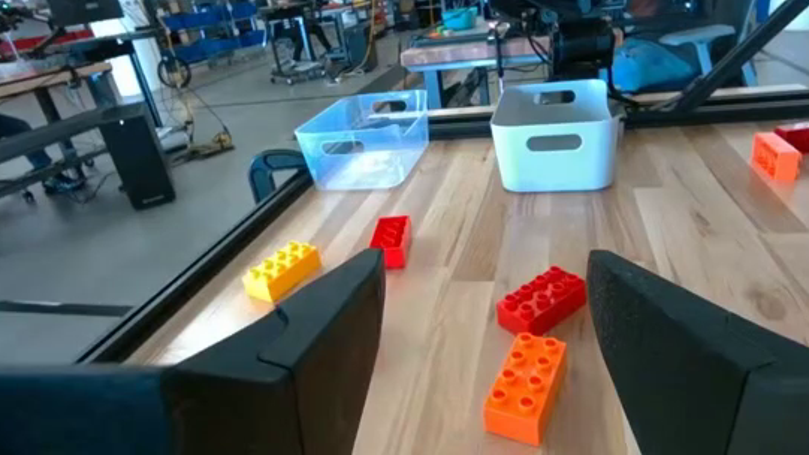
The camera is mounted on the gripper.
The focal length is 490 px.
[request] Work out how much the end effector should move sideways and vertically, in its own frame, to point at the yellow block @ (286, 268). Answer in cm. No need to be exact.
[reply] Left by 16 centimetres / down by 16 centimetres.
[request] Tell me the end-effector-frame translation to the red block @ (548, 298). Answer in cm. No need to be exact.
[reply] Right by 6 centimetres / down by 13 centimetres / forward by 19 centimetres.
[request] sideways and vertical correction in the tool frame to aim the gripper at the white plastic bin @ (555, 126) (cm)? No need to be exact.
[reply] Right by 10 centimetres / down by 5 centimetres.
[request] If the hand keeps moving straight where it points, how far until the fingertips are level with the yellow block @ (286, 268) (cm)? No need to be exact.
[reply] 28 centimetres.
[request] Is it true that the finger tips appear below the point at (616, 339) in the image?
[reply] No.
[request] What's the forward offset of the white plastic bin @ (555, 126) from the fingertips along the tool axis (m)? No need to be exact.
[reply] 0.40 metres.
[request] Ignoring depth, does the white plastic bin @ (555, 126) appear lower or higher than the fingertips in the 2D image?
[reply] Higher.
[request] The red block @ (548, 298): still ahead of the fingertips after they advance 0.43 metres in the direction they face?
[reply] No.
